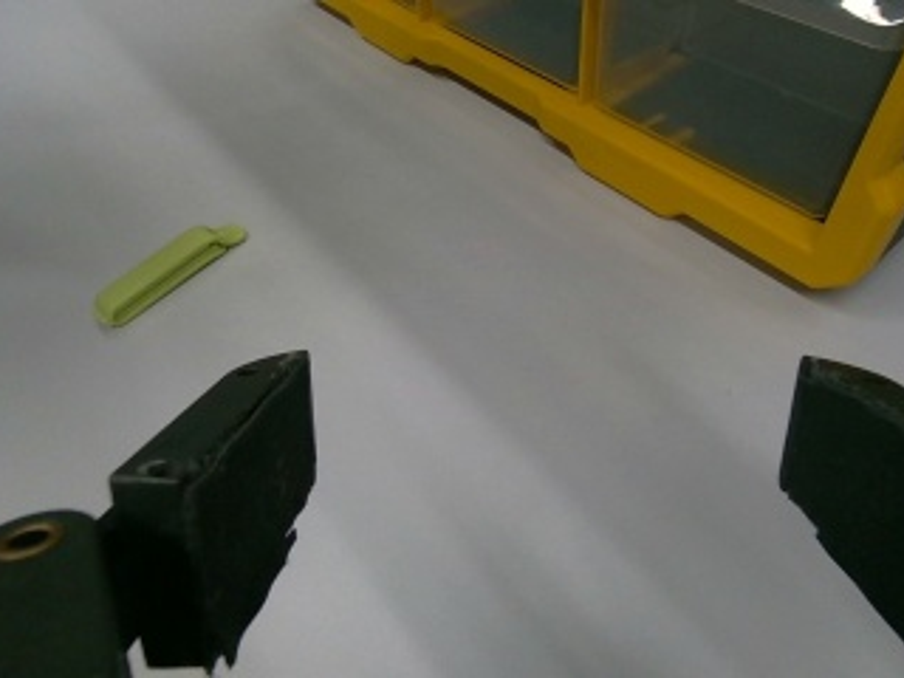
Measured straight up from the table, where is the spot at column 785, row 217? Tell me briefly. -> It's 24 millimeters up.
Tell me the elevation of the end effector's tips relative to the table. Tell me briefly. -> The drop is 84 millimeters.
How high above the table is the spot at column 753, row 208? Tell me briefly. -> It's 23 millimeters up.
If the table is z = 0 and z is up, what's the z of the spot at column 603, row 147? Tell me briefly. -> It's 18 millimeters up.
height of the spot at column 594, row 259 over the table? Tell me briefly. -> Its height is 0 millimeters.
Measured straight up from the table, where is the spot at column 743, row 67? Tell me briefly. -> Its height is 65 millimeters.
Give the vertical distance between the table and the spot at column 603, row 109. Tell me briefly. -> Its height is 25 millimeters.
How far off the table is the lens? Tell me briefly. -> The camera is at 178 millimeters.
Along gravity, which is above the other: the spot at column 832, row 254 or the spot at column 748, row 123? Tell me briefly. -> The spot at column 748, row 123 is higher.
